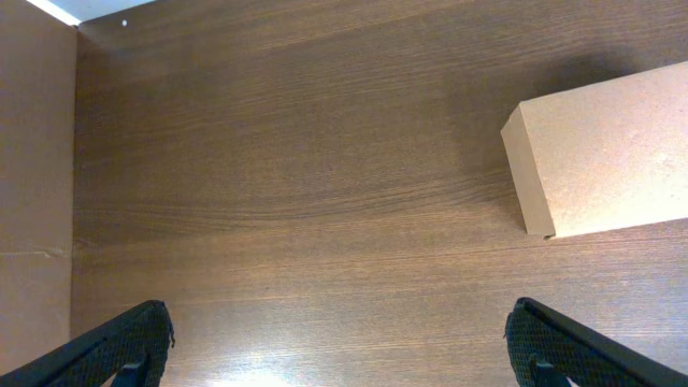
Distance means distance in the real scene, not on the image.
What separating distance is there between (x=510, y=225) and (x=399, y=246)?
0.454ft

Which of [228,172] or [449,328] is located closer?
[449,328]

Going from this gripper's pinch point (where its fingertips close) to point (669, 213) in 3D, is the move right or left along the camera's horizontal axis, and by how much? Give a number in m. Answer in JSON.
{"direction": "right", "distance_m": 0.283}

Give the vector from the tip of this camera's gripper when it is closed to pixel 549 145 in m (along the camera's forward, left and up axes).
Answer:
(0.233, -0.195, 0.080)

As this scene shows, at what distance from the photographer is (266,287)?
0.49 meters

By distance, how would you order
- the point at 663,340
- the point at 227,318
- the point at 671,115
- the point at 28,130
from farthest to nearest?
1. the point at 28,130
2. the point at 227,318
3. the point at 663,340
4. the point at 671,115

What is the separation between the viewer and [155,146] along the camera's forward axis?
566mm

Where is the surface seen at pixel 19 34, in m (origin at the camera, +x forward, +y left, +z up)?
(0.551, 0.518, 0.254)

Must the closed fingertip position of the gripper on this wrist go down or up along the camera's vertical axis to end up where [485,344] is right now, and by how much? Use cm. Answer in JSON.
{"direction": "down", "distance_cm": 14.7}

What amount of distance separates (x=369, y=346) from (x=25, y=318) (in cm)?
50.0

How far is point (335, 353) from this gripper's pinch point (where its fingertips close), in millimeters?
401

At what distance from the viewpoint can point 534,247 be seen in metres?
0.42

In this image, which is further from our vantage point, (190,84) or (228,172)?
(190,84)

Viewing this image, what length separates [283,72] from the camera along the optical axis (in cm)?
52.8

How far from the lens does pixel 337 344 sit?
457mm

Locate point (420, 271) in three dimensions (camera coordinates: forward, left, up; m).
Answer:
(0.445, -0.096, -0.098)

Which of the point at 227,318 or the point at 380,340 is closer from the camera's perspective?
the point at 380,340

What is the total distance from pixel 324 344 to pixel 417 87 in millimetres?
368

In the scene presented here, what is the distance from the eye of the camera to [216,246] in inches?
20.33

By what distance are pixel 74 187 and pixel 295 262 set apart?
425 millimetres

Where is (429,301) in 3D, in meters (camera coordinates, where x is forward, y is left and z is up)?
(0.437, -0.105, -0.135)

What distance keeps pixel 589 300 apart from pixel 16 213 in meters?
0.78

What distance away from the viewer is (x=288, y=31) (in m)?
0.54

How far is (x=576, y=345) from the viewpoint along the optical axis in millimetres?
68

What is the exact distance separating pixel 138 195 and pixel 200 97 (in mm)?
188

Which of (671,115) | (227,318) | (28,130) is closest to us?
(671,115)

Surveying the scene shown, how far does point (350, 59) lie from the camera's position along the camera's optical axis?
1.657 feet
